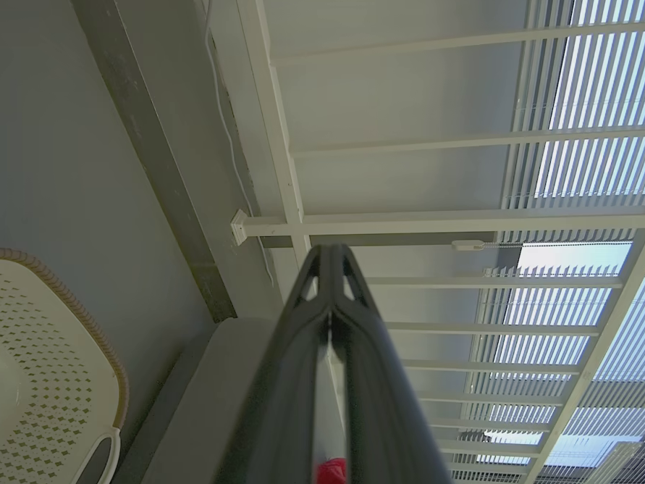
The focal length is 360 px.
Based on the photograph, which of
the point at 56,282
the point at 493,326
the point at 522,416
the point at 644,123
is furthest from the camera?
the point at 522,416

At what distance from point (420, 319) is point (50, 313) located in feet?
3.518

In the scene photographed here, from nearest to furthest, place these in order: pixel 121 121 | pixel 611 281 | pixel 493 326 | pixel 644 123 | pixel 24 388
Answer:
pixel 24 388 < pixel 121 121 < pixel 644 123 < pixel 611 281 < pixel 493 326

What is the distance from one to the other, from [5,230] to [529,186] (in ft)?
3.374

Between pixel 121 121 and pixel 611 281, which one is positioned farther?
pixel 611 281

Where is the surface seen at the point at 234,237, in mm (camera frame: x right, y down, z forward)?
(-227, -13, 917)

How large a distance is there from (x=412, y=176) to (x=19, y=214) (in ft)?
2.907

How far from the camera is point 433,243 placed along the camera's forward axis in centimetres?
108.0

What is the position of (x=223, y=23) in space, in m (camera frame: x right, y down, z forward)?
(-0.237, -0.525, 0.824)

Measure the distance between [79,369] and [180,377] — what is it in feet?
0.849

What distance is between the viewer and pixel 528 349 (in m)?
1.171

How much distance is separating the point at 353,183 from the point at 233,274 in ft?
1.447

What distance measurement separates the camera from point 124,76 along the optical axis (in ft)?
1.887

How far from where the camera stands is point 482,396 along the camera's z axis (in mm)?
1366

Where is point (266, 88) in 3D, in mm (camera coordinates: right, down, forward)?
(-111, -304, 689)

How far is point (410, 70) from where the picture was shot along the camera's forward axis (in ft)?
2.786

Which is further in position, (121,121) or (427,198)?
(427,198)

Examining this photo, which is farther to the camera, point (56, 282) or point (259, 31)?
point (259, 31)

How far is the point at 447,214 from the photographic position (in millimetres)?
829

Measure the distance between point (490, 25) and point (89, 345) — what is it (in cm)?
95.9

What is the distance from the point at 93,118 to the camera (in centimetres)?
56.2

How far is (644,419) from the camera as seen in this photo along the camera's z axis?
4.724 feet

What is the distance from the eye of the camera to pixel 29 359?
42.9 centimetres
